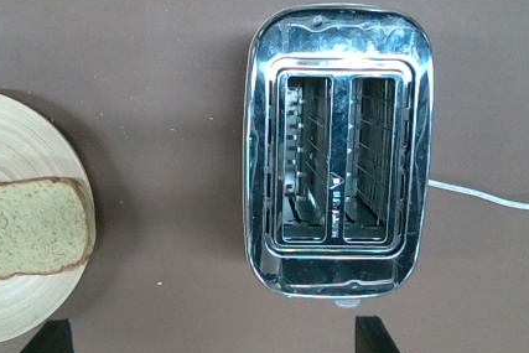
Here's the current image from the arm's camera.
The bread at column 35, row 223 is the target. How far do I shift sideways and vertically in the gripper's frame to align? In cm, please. It's 22.5 centimeters to the left and 6.6 centimeters down.
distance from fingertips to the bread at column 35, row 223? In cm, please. Something like 44.5 centimeters.
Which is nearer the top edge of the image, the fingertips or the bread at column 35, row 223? The bread at column 35, row 223 is nearer the top of the image than the fingertips.
